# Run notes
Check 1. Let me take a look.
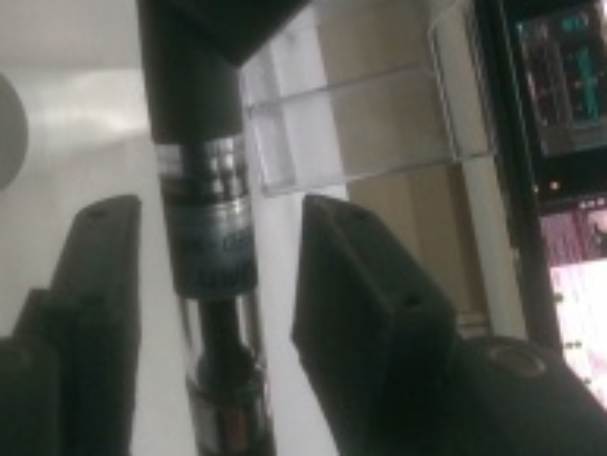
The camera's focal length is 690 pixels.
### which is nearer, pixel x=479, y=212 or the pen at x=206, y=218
The pen at x=206, y=218 is nearer the lens.

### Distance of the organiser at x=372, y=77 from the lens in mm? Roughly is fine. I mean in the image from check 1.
About 304mm from the camera.

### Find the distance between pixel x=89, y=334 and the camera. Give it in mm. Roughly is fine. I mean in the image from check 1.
Roughly 64mm.

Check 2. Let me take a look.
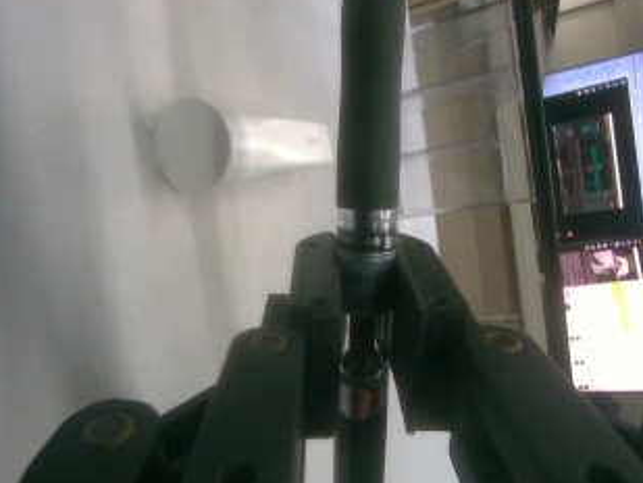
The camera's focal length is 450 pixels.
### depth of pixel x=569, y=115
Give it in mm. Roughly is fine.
I'd estimate 1425mm.

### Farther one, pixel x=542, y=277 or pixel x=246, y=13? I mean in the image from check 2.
Pixel x=542, y=277 is farther.

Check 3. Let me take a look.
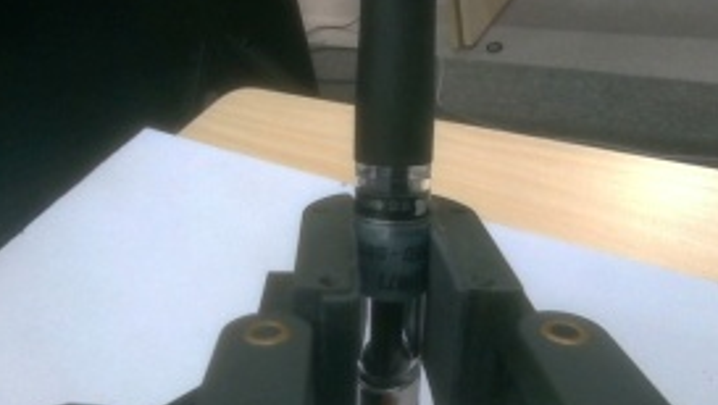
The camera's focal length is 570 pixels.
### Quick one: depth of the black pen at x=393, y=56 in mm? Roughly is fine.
It's about 90mm away.

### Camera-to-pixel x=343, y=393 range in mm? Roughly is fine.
It's about 78mm away.

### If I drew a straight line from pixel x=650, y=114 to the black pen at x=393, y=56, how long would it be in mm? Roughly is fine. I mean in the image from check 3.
It's about 1466mm.

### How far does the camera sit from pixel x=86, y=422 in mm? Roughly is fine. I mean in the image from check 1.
I'd say 66mm.

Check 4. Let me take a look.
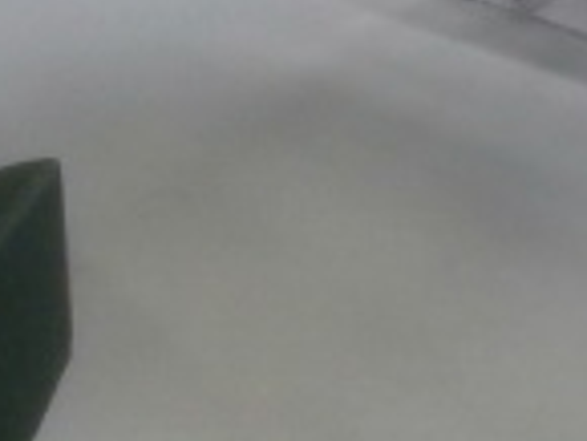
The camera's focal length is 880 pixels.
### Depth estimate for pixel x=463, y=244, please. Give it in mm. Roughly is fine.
Close to 244mm.

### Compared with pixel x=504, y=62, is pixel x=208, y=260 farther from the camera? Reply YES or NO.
NO

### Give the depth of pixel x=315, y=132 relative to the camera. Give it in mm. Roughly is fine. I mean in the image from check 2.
That's 195mm.

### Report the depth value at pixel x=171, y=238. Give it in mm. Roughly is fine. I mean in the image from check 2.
Pixel x=171, y=238 sits about 140mm away.

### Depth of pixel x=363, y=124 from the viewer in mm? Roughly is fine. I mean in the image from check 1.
Roughly 308mm from the viewpoint.

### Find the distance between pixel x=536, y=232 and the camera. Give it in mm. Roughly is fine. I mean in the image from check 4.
It's roughly 245mm from the lens.

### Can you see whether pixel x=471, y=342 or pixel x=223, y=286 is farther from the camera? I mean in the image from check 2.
Probably pixel x=223, y=286.

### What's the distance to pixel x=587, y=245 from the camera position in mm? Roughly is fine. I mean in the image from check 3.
Close to 305mm.

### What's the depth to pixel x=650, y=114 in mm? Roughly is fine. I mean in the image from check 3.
Close to 1375mm.

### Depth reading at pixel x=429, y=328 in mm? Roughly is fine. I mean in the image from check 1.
Roughly 73mm.

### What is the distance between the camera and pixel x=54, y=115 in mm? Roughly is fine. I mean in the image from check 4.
About 312mm from the camera.

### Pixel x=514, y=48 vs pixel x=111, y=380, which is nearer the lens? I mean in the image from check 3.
The closer one is pixel x=111, y=380.

